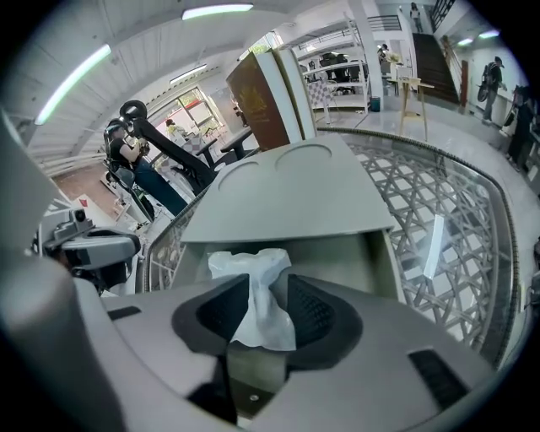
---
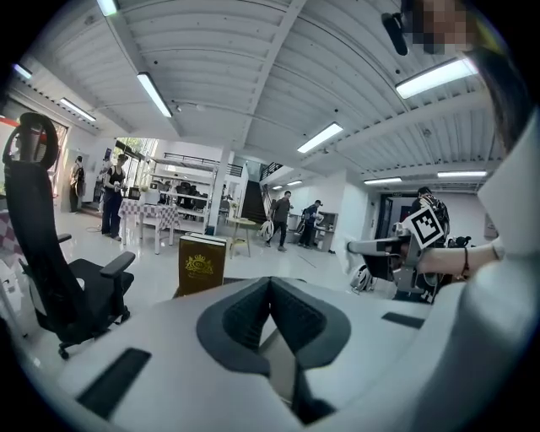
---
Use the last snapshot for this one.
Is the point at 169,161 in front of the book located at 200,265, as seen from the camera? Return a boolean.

False

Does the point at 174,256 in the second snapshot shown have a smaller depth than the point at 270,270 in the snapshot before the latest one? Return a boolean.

False

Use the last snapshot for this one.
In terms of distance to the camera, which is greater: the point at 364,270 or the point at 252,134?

The point at 252,134.

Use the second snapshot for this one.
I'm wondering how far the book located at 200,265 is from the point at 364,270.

228.5 centimeters.

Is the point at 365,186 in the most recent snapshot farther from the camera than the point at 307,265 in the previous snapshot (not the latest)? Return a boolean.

True

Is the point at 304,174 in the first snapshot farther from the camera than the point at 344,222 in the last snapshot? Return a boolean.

False

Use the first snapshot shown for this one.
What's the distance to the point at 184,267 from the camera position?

15.1 centimeters.

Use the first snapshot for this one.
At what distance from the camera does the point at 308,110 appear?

23.4 centimeters.

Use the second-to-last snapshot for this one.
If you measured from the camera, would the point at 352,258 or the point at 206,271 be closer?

The point at 352,258.

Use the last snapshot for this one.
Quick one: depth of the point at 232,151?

349.8 centimeters.

